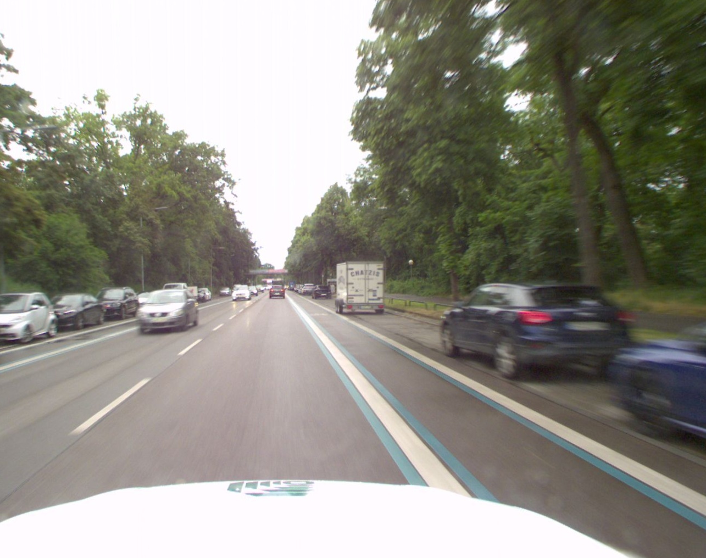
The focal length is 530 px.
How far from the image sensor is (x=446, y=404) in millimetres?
6837

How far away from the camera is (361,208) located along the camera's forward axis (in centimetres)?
4639

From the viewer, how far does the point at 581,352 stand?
8.23 metres

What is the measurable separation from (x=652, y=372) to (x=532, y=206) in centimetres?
2681

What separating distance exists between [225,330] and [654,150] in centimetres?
1875

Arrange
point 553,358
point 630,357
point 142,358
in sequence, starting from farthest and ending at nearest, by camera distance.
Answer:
point 142,358
point 553,358
point 630,357

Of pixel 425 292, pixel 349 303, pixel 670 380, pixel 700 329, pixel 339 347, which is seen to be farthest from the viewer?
pixel 425 292

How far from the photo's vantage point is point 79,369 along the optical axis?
919 centimetres

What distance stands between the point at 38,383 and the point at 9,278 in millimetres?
20914

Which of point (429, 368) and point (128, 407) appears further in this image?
point (429, 368)

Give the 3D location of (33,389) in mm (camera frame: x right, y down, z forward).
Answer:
(-4744, 1625, 7212)

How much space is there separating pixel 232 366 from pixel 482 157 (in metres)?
15.3

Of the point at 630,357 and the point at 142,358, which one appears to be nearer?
the point at 630,357

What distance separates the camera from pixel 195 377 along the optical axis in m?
8.19

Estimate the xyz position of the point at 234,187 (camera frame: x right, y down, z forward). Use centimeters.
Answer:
(-1246, -938, 5363)

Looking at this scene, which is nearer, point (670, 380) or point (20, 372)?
point (670, 380)

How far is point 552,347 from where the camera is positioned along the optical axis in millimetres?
8282

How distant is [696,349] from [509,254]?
26414 millimetres

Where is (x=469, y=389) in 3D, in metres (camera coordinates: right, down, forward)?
(1.52, 1.50, 7.75)

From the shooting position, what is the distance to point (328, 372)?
9.01 metres

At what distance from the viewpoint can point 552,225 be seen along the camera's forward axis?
28.7m

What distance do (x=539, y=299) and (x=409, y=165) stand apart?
45.1ft

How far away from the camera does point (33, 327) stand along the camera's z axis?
1509 cm
